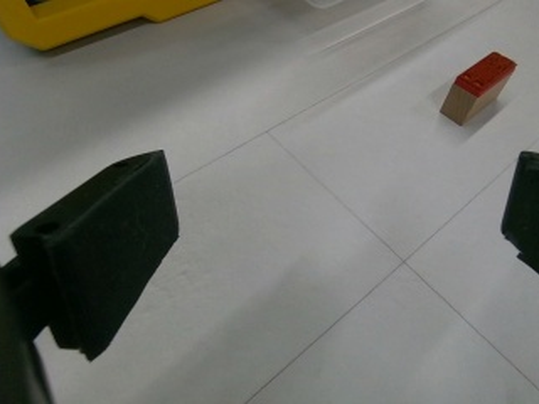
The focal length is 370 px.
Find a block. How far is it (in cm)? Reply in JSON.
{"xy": [477, 86], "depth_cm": 17.4}
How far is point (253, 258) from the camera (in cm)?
14.2
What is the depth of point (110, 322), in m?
0.069
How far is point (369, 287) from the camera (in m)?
0.139
